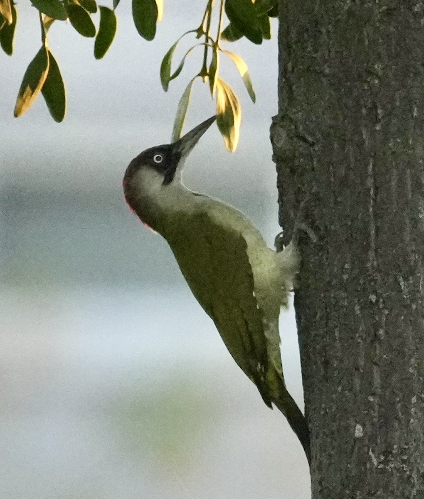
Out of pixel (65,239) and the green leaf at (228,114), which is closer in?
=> the green leaf at (228,114)
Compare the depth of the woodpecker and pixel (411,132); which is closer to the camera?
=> pixel (411,132)
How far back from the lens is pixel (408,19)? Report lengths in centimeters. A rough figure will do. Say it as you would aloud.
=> seventy-nine centimetres
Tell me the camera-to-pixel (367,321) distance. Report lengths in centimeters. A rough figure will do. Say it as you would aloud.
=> seventy-nine centimetres
